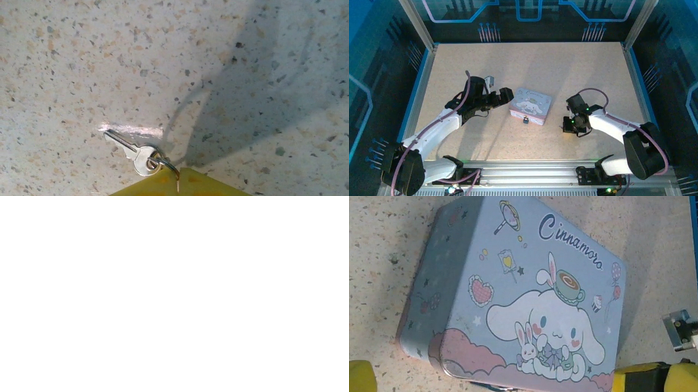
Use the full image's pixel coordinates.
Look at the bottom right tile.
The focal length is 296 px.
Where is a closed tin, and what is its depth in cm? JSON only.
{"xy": [516, 299], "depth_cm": 19.2}
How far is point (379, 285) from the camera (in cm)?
20.8
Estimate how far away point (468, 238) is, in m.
0.176
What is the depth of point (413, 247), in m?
0.228
